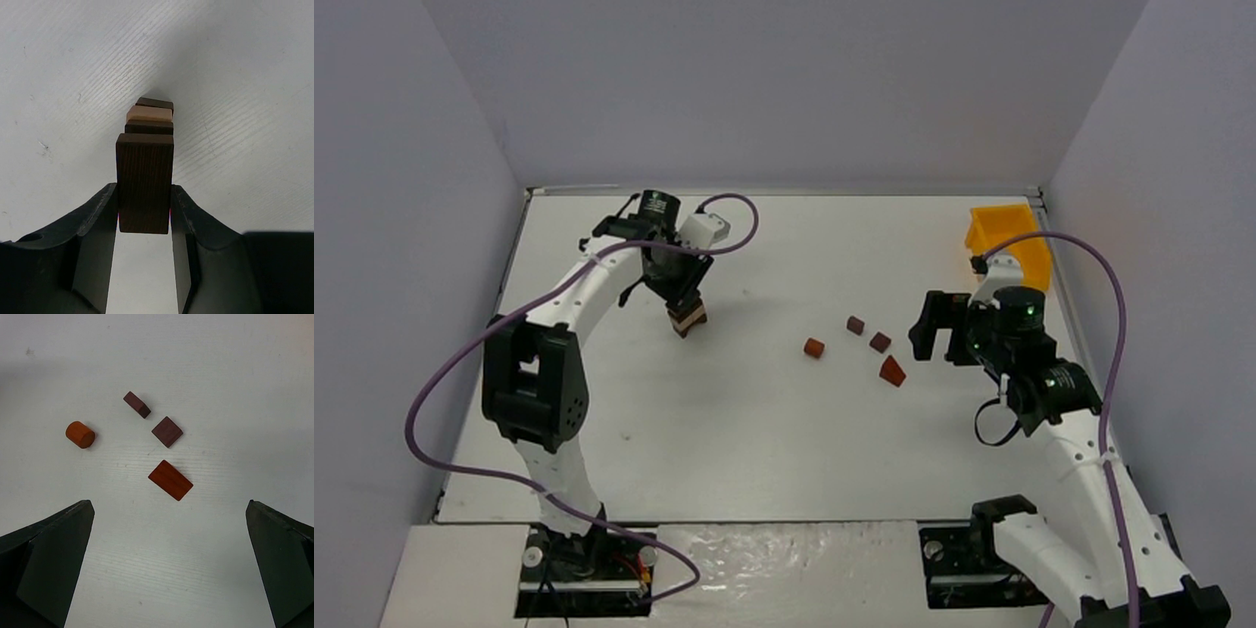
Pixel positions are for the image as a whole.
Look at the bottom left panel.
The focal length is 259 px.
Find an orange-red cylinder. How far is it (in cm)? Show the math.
Pixel: (80, 434)
Opposite edges: (68, 425), (92, 443)
Apparent size = sqrt((92 - 68)^2 + (443 - 425)^2) = 30 px
Physical size ≈ 4.0 cm
Depth = focal length * physical size / apparent size = 259 * 4.0 / 30 = 34.5 cm
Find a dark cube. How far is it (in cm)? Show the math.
Pixel: (167, 431)
Opposite edges: (159, 423), (175, 440)
Apparent size = sqrt((175 - 159)^2 + (440 - 423)^2) = 23 px
Physical size ≈ 3.1 cm
Depth = focal length * physical size / apparent size = 259 * 3.1 / 23 = 34.9 cm
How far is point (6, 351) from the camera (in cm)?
42.8
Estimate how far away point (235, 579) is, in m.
0.311
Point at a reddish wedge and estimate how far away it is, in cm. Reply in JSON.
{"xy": [170, 480], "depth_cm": 31.9}
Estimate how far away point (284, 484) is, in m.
0.311
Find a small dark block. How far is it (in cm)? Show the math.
Pixel: (136, 404)
Opposite edges: (126, 394), (148, 414)
Apparent size = sqrt((148 - 126)^2 + (414 - 394)^2) = 30 px
Physical size ≈ 3.9 cm
Depth = focal length * physical size / apparent size = 259 * 3.9 / 30 = 33.7 cm
